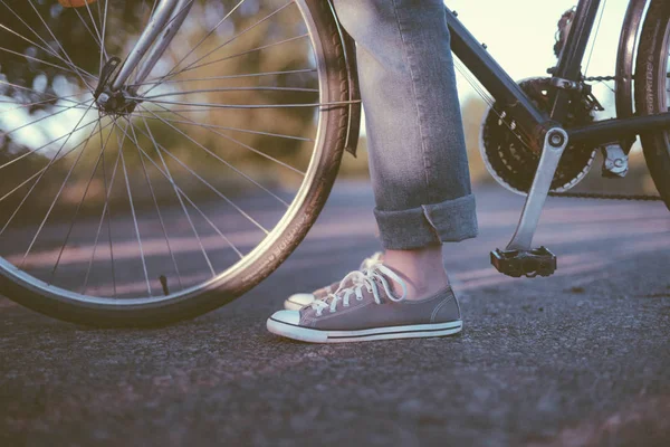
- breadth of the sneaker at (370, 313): 95 millimetres
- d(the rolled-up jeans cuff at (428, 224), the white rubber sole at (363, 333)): 174 millimetres
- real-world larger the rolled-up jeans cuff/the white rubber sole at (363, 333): The white rubber sole
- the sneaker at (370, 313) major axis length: 264 millimetres
